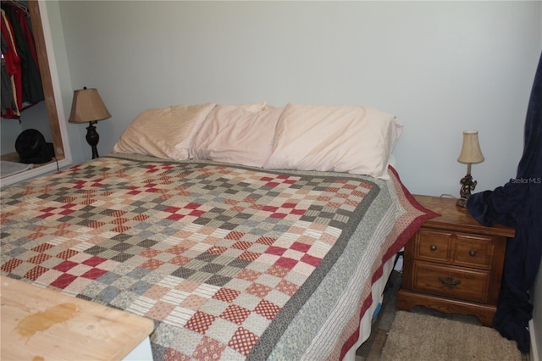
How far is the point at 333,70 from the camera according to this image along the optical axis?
2.50 meters

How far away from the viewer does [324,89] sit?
8.38 ft

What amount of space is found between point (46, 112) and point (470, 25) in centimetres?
360

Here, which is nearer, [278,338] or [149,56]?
[278,338]

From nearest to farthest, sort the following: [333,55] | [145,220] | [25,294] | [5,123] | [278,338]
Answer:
[25,294] → [278,338] → [145,220] → [333,55] → [5,123]

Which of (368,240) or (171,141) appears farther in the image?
(171,141)

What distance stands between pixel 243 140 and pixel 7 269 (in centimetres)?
140

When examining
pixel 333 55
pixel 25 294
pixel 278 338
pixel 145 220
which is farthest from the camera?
pixel 333 55

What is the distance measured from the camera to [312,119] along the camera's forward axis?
92.0 inches

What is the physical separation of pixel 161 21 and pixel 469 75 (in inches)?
79.1

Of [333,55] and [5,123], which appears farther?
[5,123]

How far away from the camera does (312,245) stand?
1.41m

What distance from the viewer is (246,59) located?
8.96 ft

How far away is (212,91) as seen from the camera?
2896mm

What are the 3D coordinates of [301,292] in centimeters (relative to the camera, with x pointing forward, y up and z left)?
(117, -31, -9)

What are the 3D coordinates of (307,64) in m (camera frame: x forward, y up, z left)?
(2.56, 0.70, -0.22)

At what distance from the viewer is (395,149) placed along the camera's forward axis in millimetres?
2484

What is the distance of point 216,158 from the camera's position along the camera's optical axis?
2494mm

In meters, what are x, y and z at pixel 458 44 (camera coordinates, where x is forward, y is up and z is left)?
(2.20, 0.70, -0.97)

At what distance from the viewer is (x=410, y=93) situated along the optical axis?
2.36 m

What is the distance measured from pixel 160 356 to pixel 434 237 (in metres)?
1.57

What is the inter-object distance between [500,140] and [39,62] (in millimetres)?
3293

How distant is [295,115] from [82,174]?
4.01 ft
